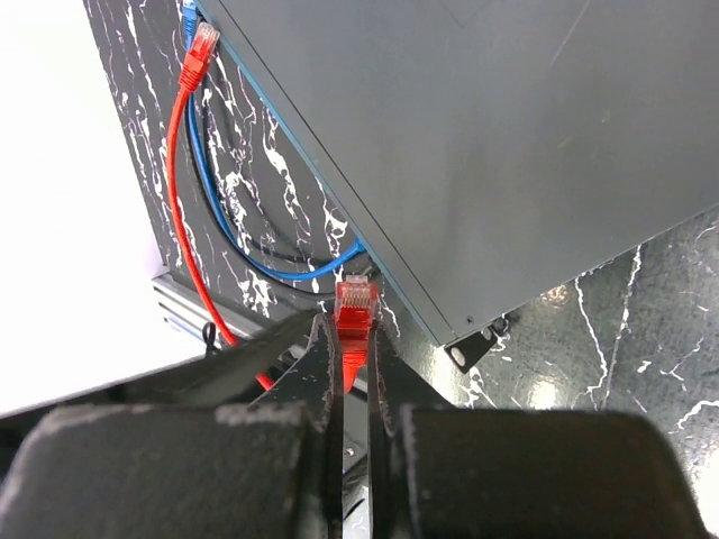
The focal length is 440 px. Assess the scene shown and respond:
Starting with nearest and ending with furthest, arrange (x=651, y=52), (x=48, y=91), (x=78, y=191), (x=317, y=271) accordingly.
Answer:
(x=651, y=52), (x=317, y=271), (x=48, y=91), (x=78, y=191)

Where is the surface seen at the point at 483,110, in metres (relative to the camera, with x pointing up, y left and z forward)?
(0.069, -0.050, 0.183)

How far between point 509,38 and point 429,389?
5.62 inches

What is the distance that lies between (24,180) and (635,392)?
670 mm

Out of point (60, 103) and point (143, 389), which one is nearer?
point (143, 389)

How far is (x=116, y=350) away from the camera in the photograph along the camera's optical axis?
0.68m

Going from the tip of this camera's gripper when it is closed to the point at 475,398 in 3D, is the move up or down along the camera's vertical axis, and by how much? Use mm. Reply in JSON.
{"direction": "down", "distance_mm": 68}

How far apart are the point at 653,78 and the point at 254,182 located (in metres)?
0.32

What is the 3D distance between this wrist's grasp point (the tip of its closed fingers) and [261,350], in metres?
0.05

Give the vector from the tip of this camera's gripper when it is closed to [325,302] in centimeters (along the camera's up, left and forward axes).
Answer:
(-0.6, 3.3, 24.3)

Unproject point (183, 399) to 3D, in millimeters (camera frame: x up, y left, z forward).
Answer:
(-47, 67, 164)

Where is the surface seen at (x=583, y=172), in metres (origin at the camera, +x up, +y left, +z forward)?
(0.039, -0.083, 0.166)

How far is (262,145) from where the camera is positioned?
0.37 metres

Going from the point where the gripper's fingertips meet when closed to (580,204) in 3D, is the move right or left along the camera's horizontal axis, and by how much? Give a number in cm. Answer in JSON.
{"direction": "right", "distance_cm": 8.6}

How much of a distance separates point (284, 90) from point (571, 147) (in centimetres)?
17.0

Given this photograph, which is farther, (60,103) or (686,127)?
(60,103)

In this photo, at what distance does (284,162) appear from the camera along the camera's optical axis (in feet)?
1.17

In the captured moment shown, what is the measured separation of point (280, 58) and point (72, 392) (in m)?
0.63

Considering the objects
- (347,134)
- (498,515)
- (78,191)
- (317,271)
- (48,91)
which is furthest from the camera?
(78,191)

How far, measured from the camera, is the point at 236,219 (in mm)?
446

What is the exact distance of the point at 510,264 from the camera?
0.20 metres

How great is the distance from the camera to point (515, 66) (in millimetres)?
168

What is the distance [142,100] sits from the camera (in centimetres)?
48.8

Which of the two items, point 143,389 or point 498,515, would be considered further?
point 143,389

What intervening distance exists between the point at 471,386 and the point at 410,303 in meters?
0.10

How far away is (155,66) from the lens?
44.0 cm

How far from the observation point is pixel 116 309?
2.187 ft
